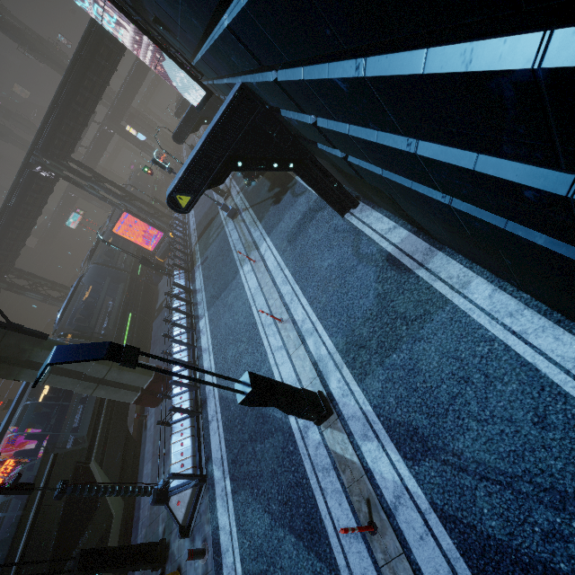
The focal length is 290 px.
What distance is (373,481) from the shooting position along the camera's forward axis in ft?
18.6

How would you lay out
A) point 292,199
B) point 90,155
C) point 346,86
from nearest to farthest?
point 346,86, point 292,199, point 90,155

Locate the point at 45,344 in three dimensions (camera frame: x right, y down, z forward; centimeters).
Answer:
(-906, 213, 1076)

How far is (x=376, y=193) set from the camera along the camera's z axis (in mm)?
7449

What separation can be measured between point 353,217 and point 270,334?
4.86 m

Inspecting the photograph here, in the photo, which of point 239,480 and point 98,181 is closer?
point 239,480

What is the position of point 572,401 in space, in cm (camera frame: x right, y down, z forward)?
(414, 165, 417)

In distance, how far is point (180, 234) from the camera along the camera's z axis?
24.4 m

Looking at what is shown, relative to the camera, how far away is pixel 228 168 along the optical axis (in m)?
7.99

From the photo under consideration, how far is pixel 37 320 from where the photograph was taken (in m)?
42.8

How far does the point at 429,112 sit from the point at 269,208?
512 inches

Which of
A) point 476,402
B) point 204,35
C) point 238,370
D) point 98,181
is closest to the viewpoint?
point 476,402

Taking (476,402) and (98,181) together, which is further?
(98,181)

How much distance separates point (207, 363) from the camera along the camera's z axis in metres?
12.5

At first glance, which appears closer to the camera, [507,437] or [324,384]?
[507,437]

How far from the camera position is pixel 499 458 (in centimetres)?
448

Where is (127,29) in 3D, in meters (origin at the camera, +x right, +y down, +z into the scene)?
(-11.96, -19.26, 21.44)

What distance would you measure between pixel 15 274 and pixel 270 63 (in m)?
39.4

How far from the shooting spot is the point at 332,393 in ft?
23.7

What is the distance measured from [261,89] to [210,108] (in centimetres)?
1334

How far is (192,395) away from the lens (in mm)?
11820

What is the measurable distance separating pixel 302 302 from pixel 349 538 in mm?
5972

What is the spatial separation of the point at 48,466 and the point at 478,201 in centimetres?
1566
